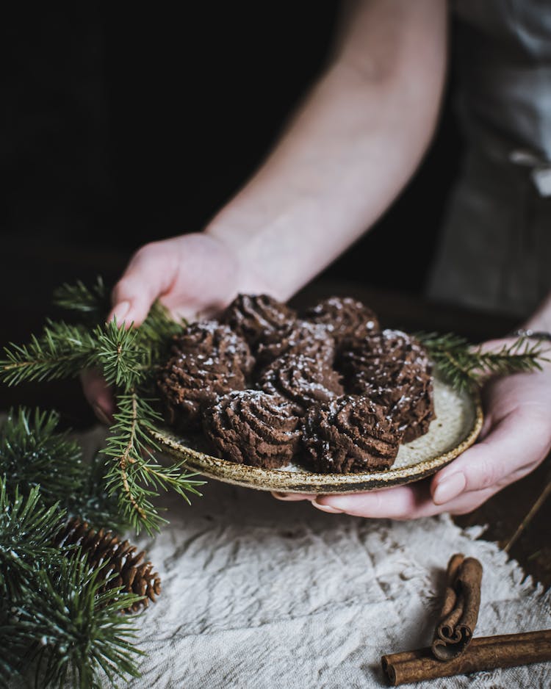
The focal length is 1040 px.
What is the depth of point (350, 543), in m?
0.687
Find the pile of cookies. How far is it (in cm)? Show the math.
Position in the image: (299, 385)
Opposite edges: (160, 374), (431, 396)
Span in pixels = sqrt((431 - 160)^2 + (396 - 374)^2) = 272 px
Real span: about 17.1 cm
Depth = focal length * real span / span in pixels = 1040 * 17.1 / 272 = 65.4 cm
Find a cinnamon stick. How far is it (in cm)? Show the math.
Position in the image: (458, 607)
Opposite edges: (447, 660), (469, 557)
Span in pixels = sqrt((469 - 447)^2 + (660 - 557)^2) = 105 px
Real span: about 6.2 cm
Depth = focal length * real span / span in pixels = 1040 * 6.2 / 105 = 61.4 cm
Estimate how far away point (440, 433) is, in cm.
67.3
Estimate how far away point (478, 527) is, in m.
0.704
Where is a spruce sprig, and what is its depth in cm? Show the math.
Position in the image: (142, 463)
Opposite edges: (125, 394), (156, 529)
Span in pixels = sqrt((156 - 125)^2 + (529 - 394)^2) = 139 px
Real span: about 8.0 cm
Depth = focal length * real span / span in pixels = 1040 * 8.0 / 139 = 59.9 cm
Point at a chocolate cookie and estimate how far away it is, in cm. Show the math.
Position in the image: (391, 378)
Opposite edges: (361, 340), (428, 425)
Span in pixels = sqrt((428 - 361)^2 + (425 - 340)^2) = 108 px
Real span: about 7.0 cm
Depth = focal length * real span / span in pixels = 1040 * 7.0 / 108 = 67.4 cm
